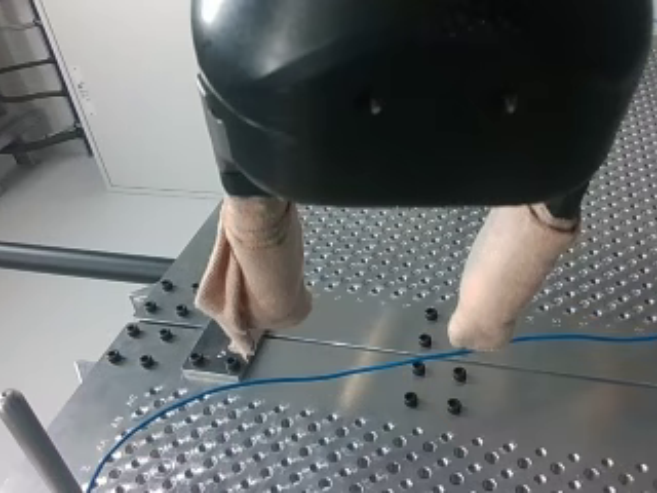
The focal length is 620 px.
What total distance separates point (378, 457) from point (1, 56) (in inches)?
87.90

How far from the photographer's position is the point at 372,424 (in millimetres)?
425

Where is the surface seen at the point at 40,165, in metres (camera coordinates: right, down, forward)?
(-1.031, -0.289, 2.294)

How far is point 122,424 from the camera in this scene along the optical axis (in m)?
0.452

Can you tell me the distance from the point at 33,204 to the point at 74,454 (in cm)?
182.8

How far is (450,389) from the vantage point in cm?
44.2

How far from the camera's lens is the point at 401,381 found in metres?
0.453

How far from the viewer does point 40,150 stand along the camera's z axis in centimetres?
233.4

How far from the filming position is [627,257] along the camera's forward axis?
1.765ft

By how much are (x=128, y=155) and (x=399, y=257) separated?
1584 millimetres

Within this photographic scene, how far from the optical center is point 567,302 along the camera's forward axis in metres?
0.500

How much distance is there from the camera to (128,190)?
2.063 meters

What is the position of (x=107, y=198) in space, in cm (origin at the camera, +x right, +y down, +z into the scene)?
(-70.9, -15.4, 204.8)

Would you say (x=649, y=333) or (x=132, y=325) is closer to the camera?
(x=649, y=333)

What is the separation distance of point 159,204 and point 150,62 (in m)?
0.447

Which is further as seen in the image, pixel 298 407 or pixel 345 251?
pixel 345 251

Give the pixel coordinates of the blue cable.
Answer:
[341, 372]

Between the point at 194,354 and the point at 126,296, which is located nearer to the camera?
the point at 194,354

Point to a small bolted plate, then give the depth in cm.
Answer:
(218, 360), 48.4 cm
